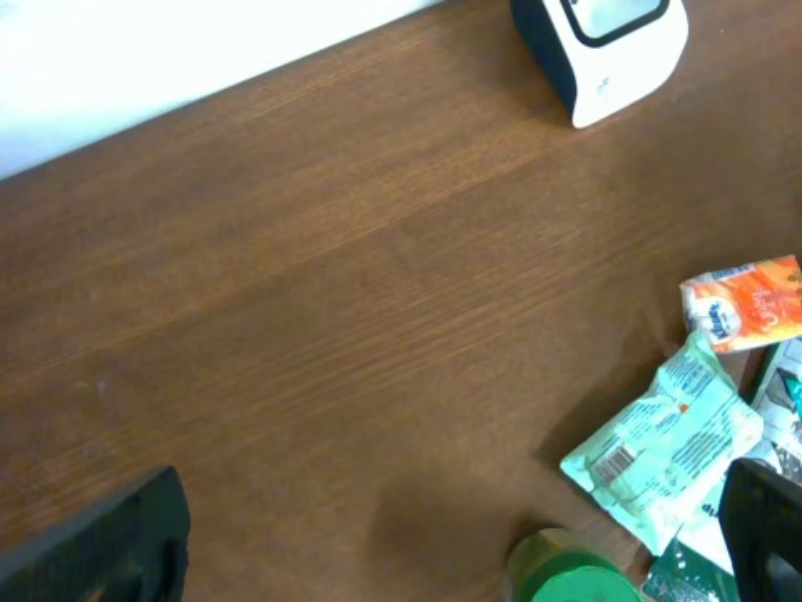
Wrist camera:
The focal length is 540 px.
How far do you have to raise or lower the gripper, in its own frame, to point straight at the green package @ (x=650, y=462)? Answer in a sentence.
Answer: It's 0.167 metres down.
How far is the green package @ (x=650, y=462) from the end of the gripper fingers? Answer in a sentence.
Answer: I'd put it at 0.281 metres.
